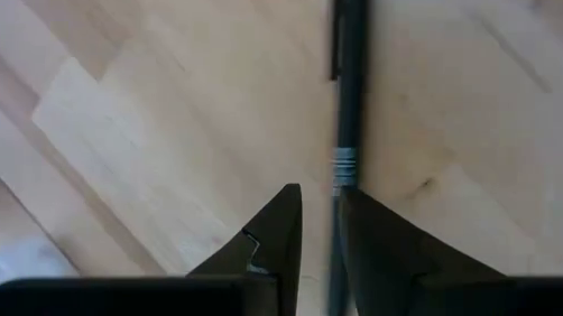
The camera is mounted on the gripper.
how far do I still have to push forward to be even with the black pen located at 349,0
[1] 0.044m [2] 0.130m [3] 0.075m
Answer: [1] 0.044m
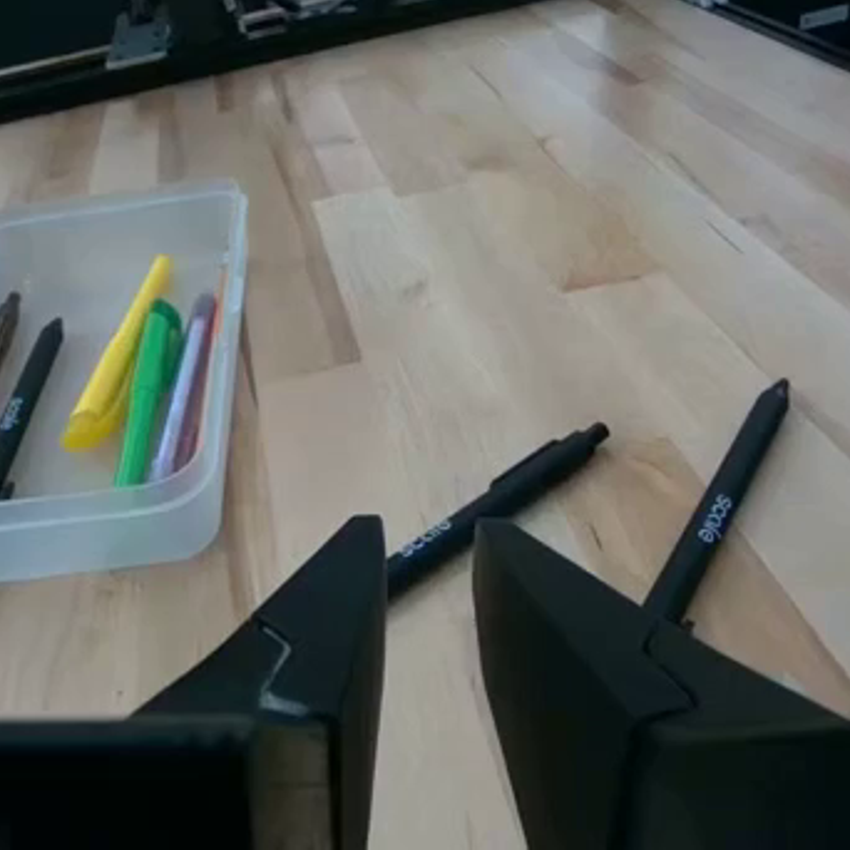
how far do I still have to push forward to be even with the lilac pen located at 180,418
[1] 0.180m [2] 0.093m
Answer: [1] 0.180m
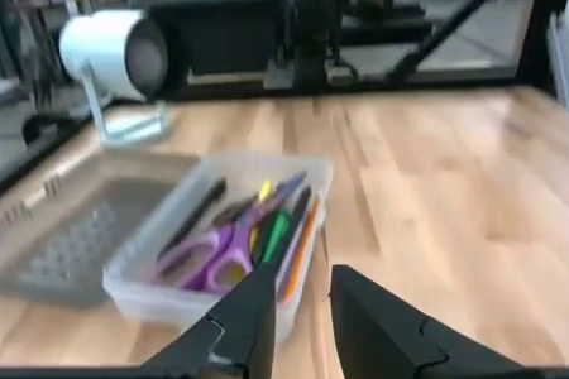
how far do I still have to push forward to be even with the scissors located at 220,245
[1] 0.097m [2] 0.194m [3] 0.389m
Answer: [2] 0.194m
